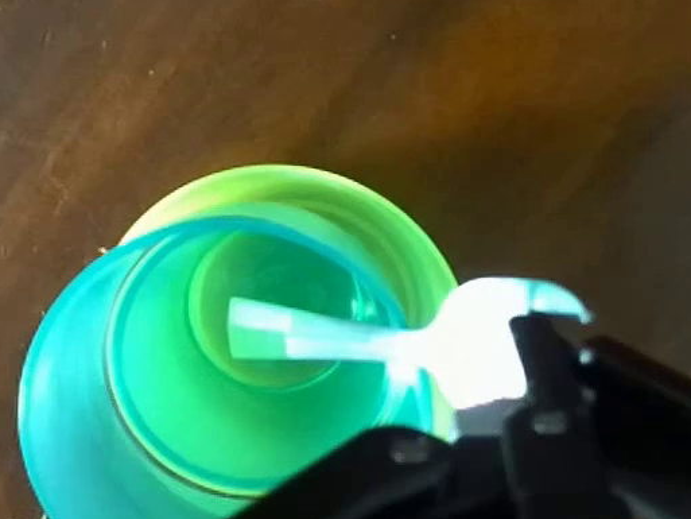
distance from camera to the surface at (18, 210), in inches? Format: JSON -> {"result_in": 14.0}
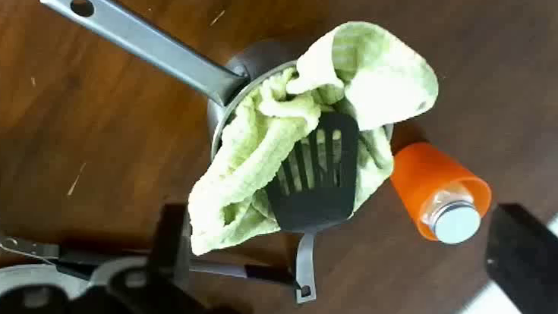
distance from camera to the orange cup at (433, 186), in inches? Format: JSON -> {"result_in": 22.2}
